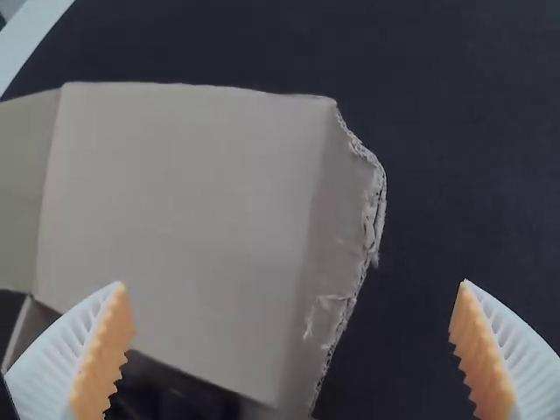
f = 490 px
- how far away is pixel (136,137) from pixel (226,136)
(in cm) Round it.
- Roughly 5 centimeters.
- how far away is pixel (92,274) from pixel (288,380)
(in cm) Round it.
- Roughly 11 centimeters.
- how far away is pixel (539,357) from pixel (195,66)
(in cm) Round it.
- Roughly 44 centimeters.
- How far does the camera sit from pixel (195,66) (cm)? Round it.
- Roughly 47 centimeters.
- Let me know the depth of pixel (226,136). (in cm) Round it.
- Roughly 20 centimeters.
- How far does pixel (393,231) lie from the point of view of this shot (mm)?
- Roughly 318 millimeters.
